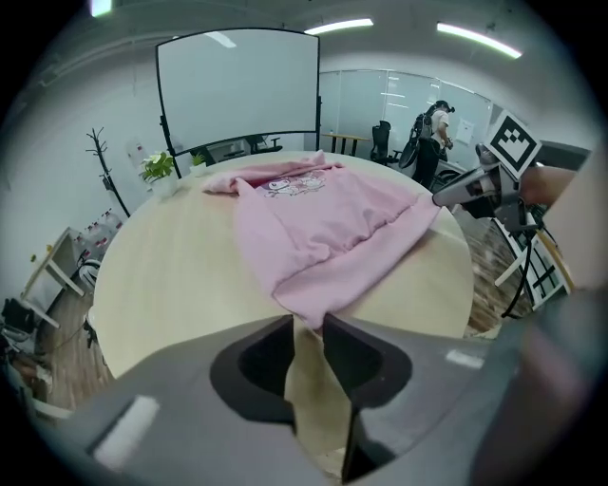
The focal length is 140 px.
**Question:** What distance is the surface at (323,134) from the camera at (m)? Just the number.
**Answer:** 2.274

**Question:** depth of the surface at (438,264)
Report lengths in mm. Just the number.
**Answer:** 154

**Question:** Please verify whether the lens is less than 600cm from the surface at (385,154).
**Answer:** yes

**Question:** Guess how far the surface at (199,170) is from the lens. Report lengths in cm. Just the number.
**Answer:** 44.9

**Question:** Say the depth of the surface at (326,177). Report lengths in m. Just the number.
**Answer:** 0.345

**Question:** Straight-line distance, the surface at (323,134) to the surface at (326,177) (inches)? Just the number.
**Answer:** 107.4

